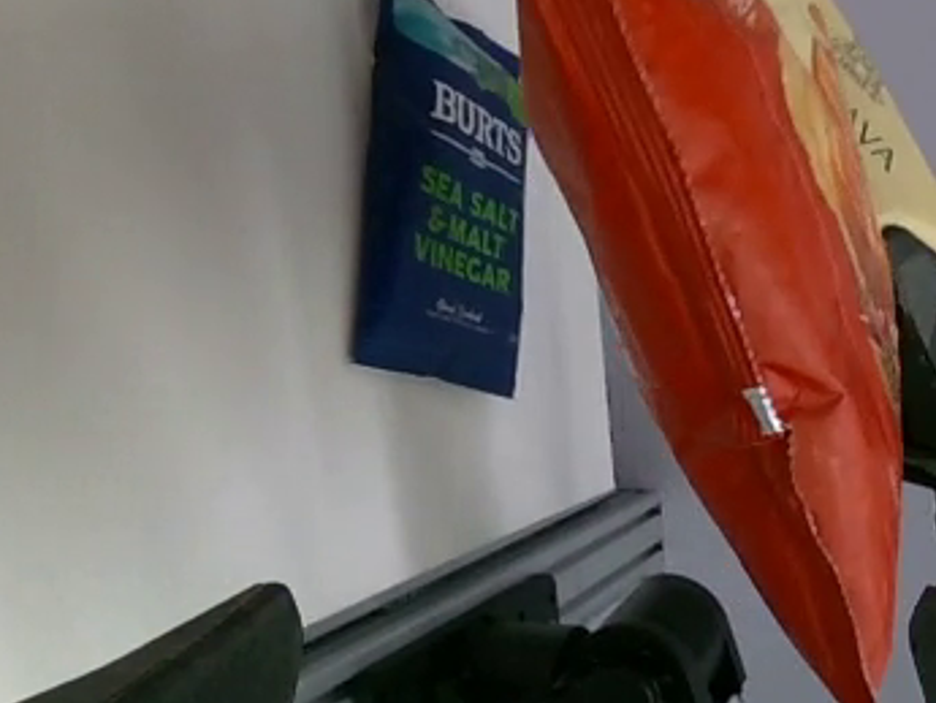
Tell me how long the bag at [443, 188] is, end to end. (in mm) 181mm
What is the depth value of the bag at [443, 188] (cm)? 52.0cm
